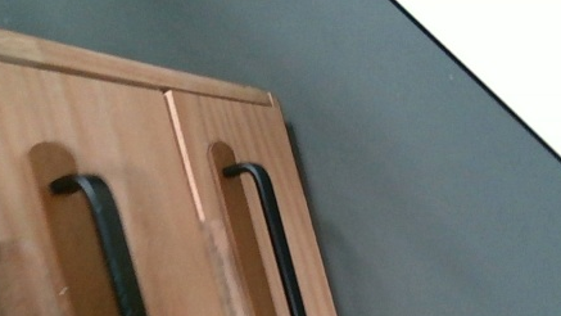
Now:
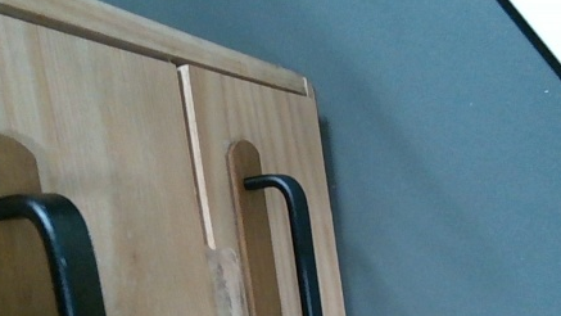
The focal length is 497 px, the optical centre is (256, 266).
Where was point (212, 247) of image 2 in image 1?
[202, 219]
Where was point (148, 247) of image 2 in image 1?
[154, 217]
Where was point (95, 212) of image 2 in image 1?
[116, 193]
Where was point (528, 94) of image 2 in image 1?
[438, 82]
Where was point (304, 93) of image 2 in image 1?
[270, 104]
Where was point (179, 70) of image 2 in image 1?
[165, 95]
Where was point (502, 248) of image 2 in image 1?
[439, 205]
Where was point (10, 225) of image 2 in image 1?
[64, 197]
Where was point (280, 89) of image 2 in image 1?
[247, 102]
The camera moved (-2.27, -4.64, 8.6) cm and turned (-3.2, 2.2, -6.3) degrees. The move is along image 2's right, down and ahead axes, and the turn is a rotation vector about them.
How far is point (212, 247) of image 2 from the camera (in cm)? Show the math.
Match in image 1: (202, 219)
Lens distortion: small
Corrected for the turn = (202, 219) rotated by (3.2, -2.2, 6.3) degrees = (189, 184)
Disparity in y = 184 - 247 = -63 px
Pixels from centre = 184 - 266 = -82 px
Depth = (focal length × move down - pixels from centre × move ahead) / disparity = (497 × (-4.64) - (-82) × 8.6) / (-63) = (-2306.08 - (-705.2)) / (-63) = -1600.88 / (-63) = 25.4 cm
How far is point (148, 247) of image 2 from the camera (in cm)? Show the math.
Match in image 1: (154, 217)
Lens distortion: small
Corrected for the turn = (154, 217) rotated by (3.2, -2.2, 6.3) degrees = (141, 176)
Disparity in y = 176 - 247 = -71 px
Pixels from centre = 176 - 266 = -90 px
Depth = (focal length × move down - pixels from centre × move ahead) / disparity = (497 × (-4.64) - (-90) × 8.6) / (-71) = (-2306.08 - (-774)) / (-71) = -1532.08 / (-71) = 21.6 cm
